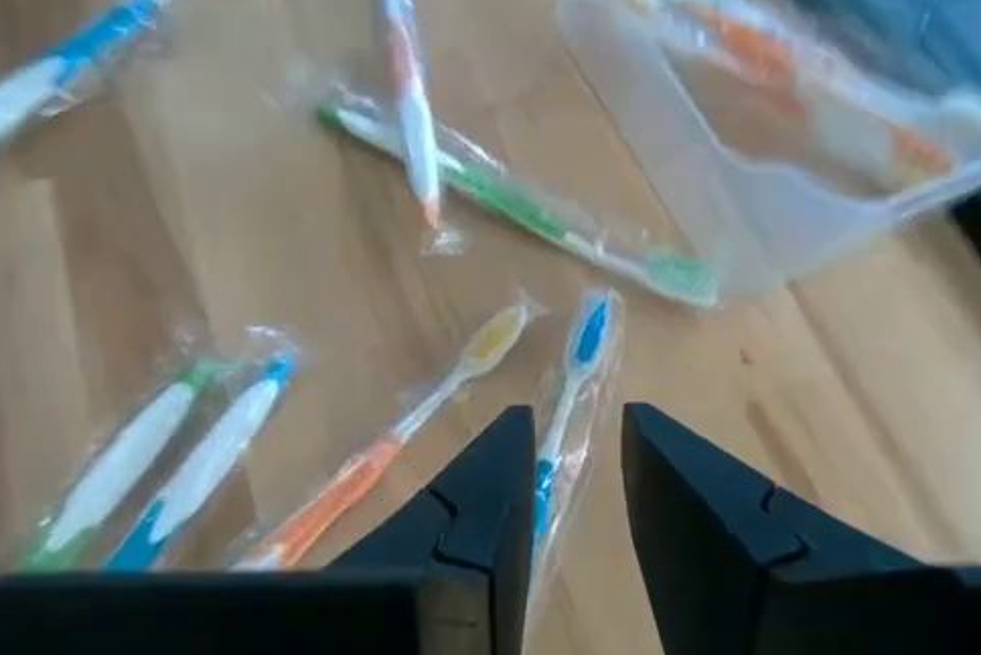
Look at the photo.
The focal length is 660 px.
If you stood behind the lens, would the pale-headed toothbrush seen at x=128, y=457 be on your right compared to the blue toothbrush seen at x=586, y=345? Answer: no
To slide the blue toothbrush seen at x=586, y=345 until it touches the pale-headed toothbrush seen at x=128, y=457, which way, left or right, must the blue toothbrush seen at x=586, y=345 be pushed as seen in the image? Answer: left
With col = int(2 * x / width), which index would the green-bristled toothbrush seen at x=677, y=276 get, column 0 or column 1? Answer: column 1
